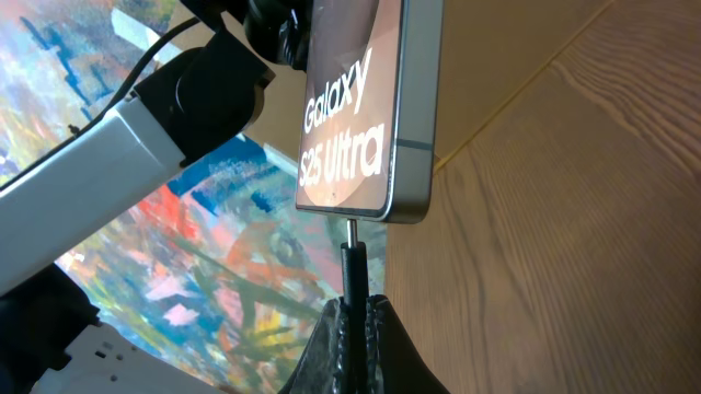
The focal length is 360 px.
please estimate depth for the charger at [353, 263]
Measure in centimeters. about 9.1 cm
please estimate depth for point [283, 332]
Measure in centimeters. about 121.6 cm
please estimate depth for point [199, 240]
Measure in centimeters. about 101.9 cm
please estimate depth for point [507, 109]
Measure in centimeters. about 64.9 cm
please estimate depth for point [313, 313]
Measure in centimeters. about 113.4 cm
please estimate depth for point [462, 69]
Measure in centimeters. about 64.7 cm
